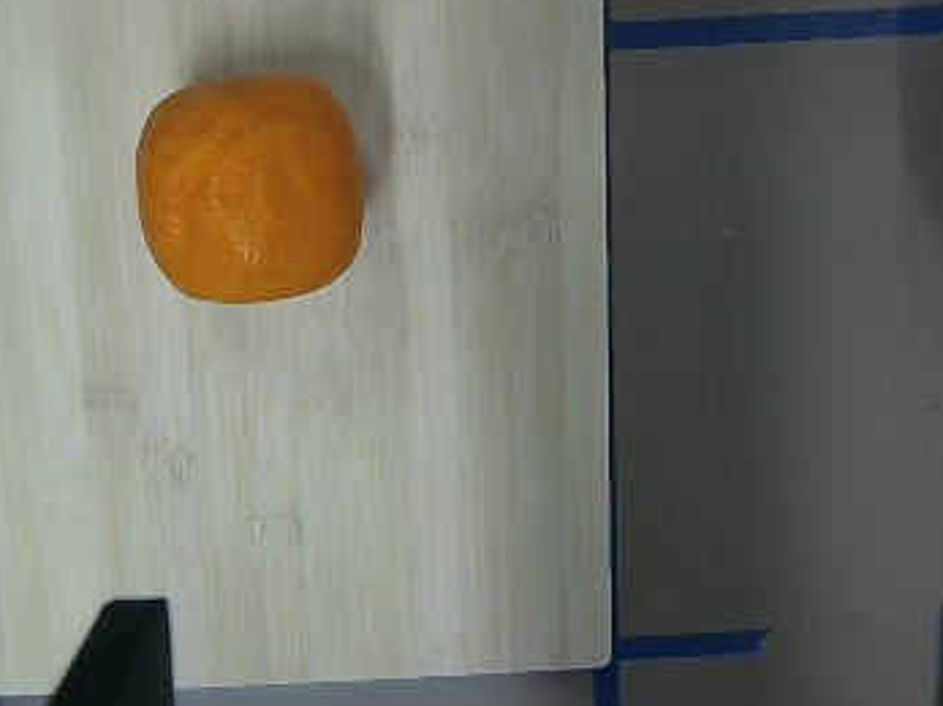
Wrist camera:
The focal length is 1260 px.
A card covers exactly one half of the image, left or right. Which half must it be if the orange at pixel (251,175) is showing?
right
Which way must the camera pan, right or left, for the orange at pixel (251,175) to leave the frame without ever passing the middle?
right
